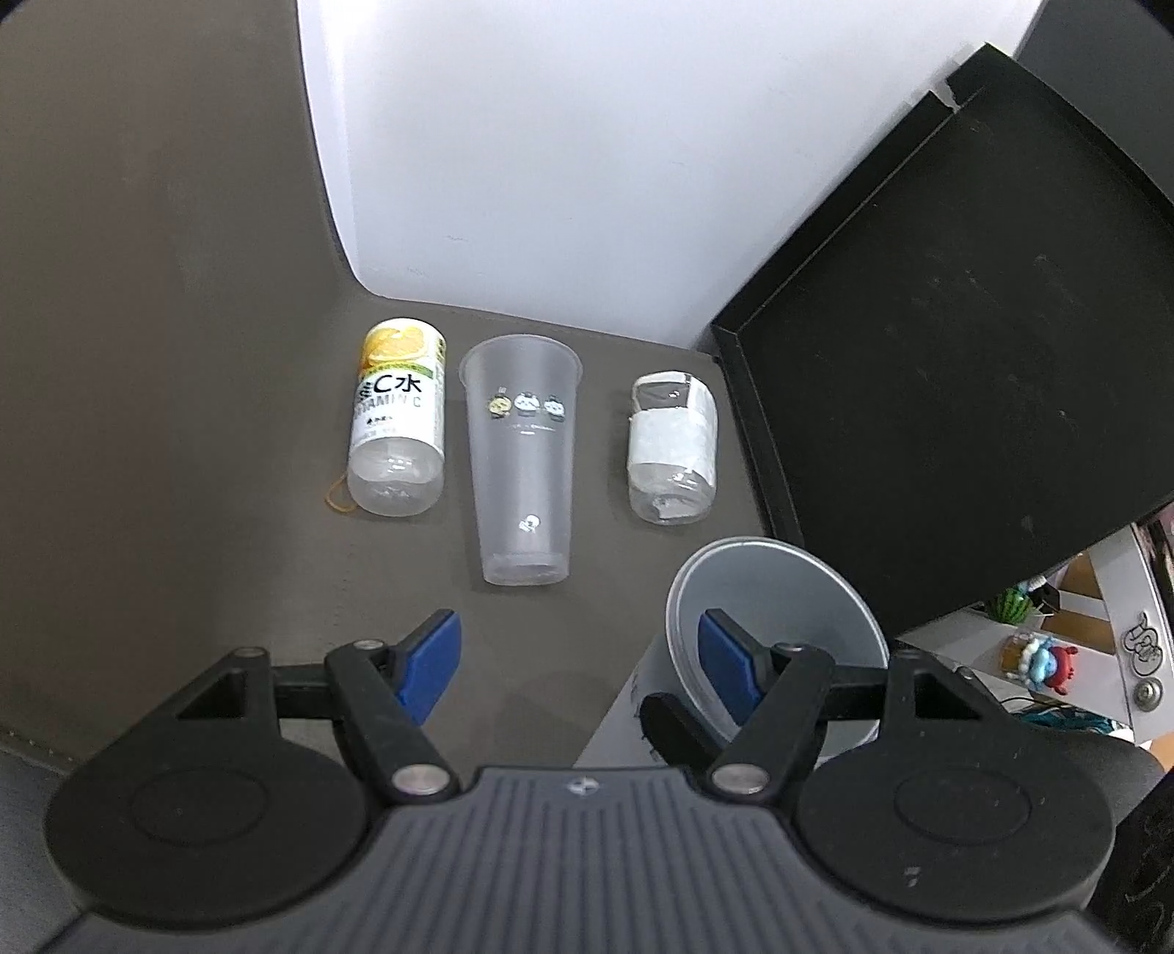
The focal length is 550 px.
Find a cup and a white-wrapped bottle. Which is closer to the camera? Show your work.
Cup: at (519, 382), depth ≈ 33.6 cm
White-wrapped bottle: at (397, 428), depth ≈ 30.5 cm
Compare the depths: 30.5 < 33.6
Answer: white-wrapped bottle
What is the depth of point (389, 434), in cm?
30.2
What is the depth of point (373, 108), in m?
0.311
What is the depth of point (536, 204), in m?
0.403
